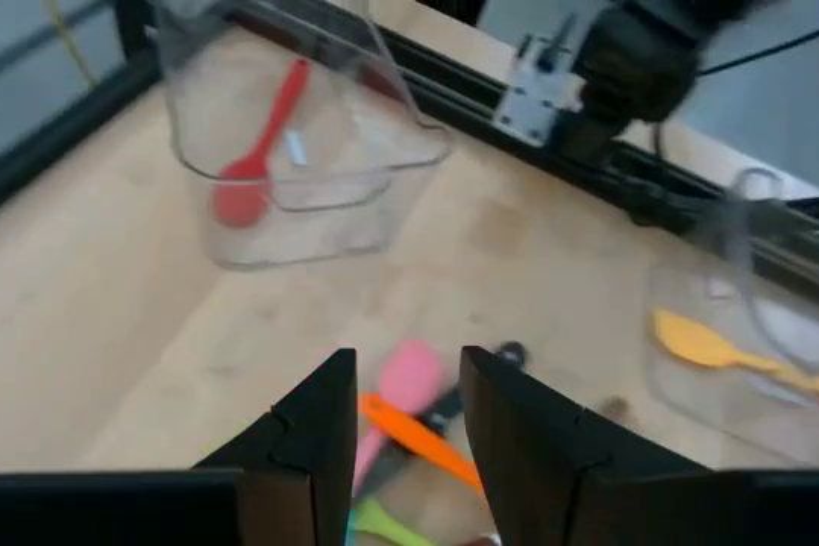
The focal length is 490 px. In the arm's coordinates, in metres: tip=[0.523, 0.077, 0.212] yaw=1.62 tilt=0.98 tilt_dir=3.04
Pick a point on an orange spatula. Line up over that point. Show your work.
Orange spatula: pixel (396, 423)
Going straight down, the gripper lands at: (298, 518)
Error right in the image ≈ 0.050 m
Error up in the image ≈ 0.048 m
Image right, in the arm's axes = (cos(yaw), sin(yaw)) = (cos(1.62), sin(1.62)) = (-0.049, 0.999)
Image up, in the arm's axes = (-sin(yaw), cos(yaw)) = (-0.999, -0.049)
Move = error right × image right + error up × image up = 0.050 × (-0.049, 0.999) + 0.048 × (-0.999, -0.049) = (-0.050, 0.048) m
Goal = tip + move = (0.523, 0.077) + (-0.050, 0.048) = (0.473, 0.125) m
Length of the move = √((-0.050)² + 0.048²) = 0.069 m
Lined up before the move (within 0.02 m)? 0.069 ≥ 0.02, so no
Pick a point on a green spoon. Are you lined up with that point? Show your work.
Green spoon: pixel (373, 522)
Going straight down, the gripper lands at: (298, 518)
Error right in the image ≈ 0.041 m
Error up in the image ≈ -0.002 m
Image right, in the arm's axes = (cos(yaw), sin(yaw)) = (cos(1.62), sin(1.62)) = (-0.049, 0.999)
Image up, in the arm's axes = (-sin(yaw), cos(yaw)) = (-0.999, -0.049)
Move = error right × image right + error up × image up = 0.041 × (-0.049, 0.999) + (-0.002) × (-0.999, -0.049) = (0.000, 0.041) m
Goal = tip + move = (0.523, 0.077) + (0.000, 0.041) = (0.523, 0.118) m
Length of the move = √(0.000² + 0.041²) = 0.041 m
Lined up (within 0.02 m)? 0.041 ≥ 0.02, so no
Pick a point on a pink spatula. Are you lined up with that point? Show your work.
Pink spatula: pixel (410, 378)
Going straight down, the gripper lands at: (298, 518)
Error right in the image ≈ 0.066 m
Error up in the image ≈ 0.085 m
Image right, in the arm's axes = (cos(yaw), sin(yaw)) = (cos(1.62), sin(1.62)) = (-0.049, 0.999)
Image up, in the arm's axes = (-sin(yaw), cos(yaw)) = (-0.999, -0.049)
Move = error right × image right + error up × image up = 0.066 × (-0.049, 0.999) + 0.085 × (-0.999, -0.049) = (-0.088, 0.062) m
Goal = tip + move = (0.523, 0.077) + (-0.088, 0.062) = (0.435, 0.139) m
Length of the move = √((-0.088)² + 0.062²) = 0.108 m
Lined up (within 0.02 m)? 0.108 ≥ 0.02, so no
